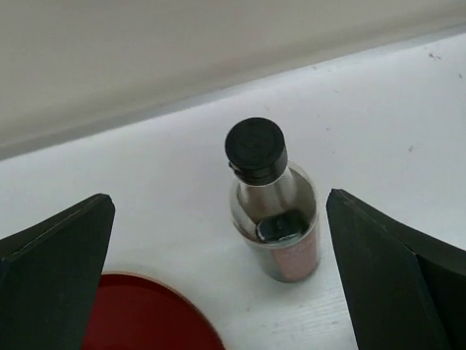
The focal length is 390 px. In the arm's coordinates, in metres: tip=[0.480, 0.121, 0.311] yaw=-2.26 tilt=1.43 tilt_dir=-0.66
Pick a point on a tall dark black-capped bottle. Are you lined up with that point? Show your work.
Tall dark black-capped bottle: at (274, 206)
Where the gripper would land if lowered vertically: (290, 314)
Gap right in the picture ≈ 0.012 m, ignoring height (the point only appears left of the landing spot because of the viewpoint)
Gap up in the picture ≈ 0.032 m
Picture right, in the arm's axes = (cos(yaw), sin(yaw)) = (cos(-2.26), sin(-2.26)) = (-0.636, -0.772)
Picture up, in the arm's axes = (-sin(yaw), cos(yaw)) = (0.772, -0.636)
Move = gap right * picture right + gap up * picture up = 0.012 * (-0.636, -0.772) + 0.032 * (0.772, -0.636) = (0.017, -0.030) m
New position = tip + move = (0.480, 0.121) + (0.017, -0.030) = (0.497, 0.091) m
Length of the move = sqrt(0.017^2 + (-0.030)^2) = 0.034 m
Lined up (within 0.02 m)? 0.034 >= 0.02, so no
